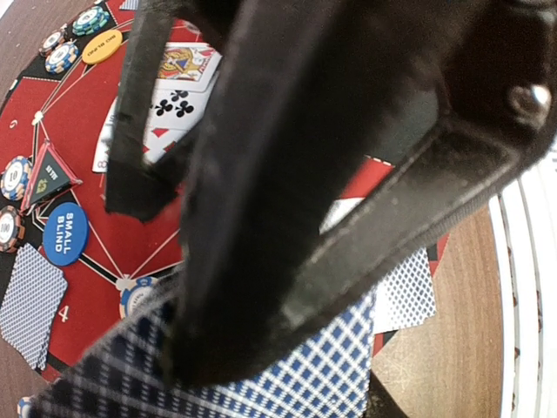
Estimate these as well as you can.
- What distance separates the spot at column 61, row 84 from the camera?
- Roughly 219 millimeters from the viewpoint.
- What's the camera's distance to the orange button disc at column 102, row 46?
- I'd estimate 225 millimeters.
- Compute the depth of the spot at column 448, row 252 in camera coordinates.
- Roughly 181 millimeters.
- Work out how far the orange button disc at column 102, row 46 is from the spot at column 105, row 291.
- My estimate is 242 millimeters.
